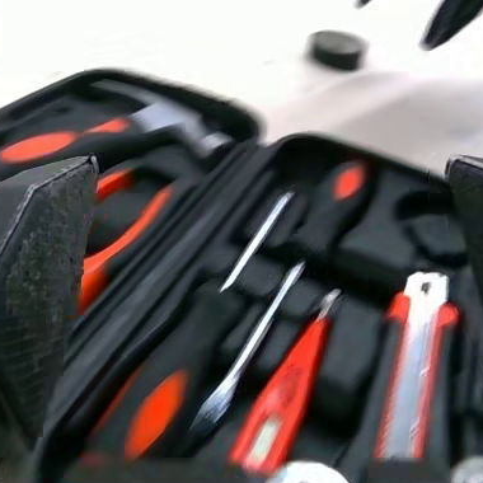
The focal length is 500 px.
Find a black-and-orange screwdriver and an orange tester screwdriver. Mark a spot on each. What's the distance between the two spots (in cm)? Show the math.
Black-and-orange screwdriver: pixel (408, 384), depth ≈ 18.0 cm
Orange tester screwdriver: pixel (267, 435), depth ≈ 16.7 cm
Gap across the image ≈ 5.3 cm
Depth gap = 18.0 - 16.7 = 1.3 cm
Total distance = sqrt(gap across the image^2 + depth gap^2) = sqrt(5.3^2 + 1.3^2) = 5.5 cm
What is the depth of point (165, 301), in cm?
19.5
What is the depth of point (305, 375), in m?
0.183
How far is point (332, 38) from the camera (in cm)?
44.5
